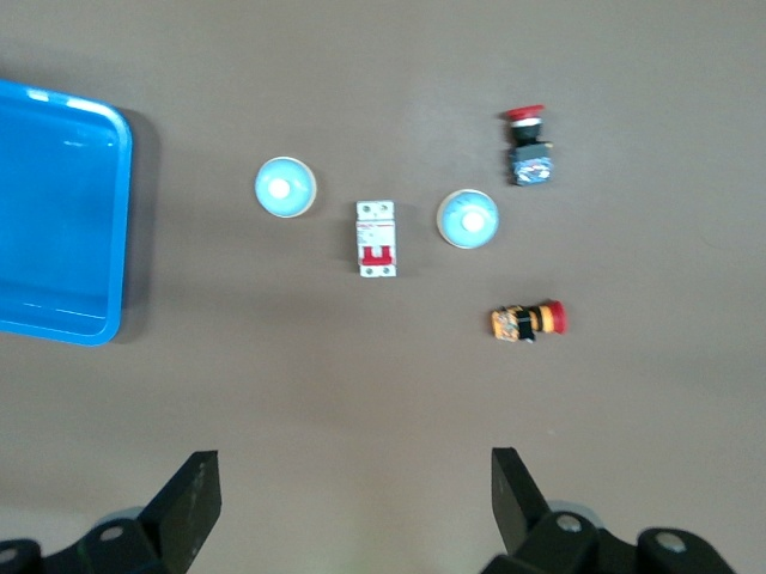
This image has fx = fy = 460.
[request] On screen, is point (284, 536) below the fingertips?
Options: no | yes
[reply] yes
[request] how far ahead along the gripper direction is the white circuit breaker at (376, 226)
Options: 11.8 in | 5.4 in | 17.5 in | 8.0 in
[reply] 11.8 in
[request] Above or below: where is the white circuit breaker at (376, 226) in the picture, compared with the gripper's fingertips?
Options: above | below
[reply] above
